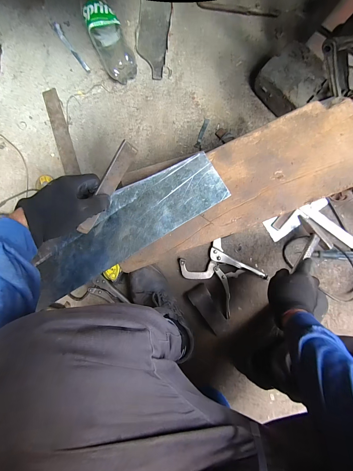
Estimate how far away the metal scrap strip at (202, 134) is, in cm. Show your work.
Edge pixels: (206, 118), (197, 148)
Actual size across the line of sight: about 9.8 cm
Size in pixels = sqrt((206 - 197)^2 + (148 - 118)^2) = 31 px
Focal length: about 220 px
Distance = focal length * actual size / size in pixels = 220 * 9.8 / 31 = 69.5 cm
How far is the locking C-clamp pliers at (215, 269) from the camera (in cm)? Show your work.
Edge pixels: (178, 260), (230, 310)
Actual size across the line of sight: about 21.1 cm
Size in pixels = sqrt((230 - 178)^2 + (310 - 260)^2) = 72 px
Distance = focal length * actual size / size in pixels = 220 * 21.1 / 72 = 64.5 cm
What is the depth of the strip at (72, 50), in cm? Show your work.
Edge pixels: (53, 22), (88, 73)
Actual size across the line of sight: about 20.7 cm
Size in pixels = sqrt((88 - 53)^2 + (73 - 22)^2) = 62 px
Distance = focal length * actual size / size in pixels = 220 * 20.7 / 62 = 73.5 cm
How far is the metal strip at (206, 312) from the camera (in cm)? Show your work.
Edge pixels: (193, 287), (223, 334)
Actual size across the line of sight: about 15.9 cm
Size in pixels = sqrt((223 - 193)^2 + (334 - 287)^2) = 56 px
Distance = focal length * actual size / size in pixels = 220 * 15.9 / 56 = 62.5 cm
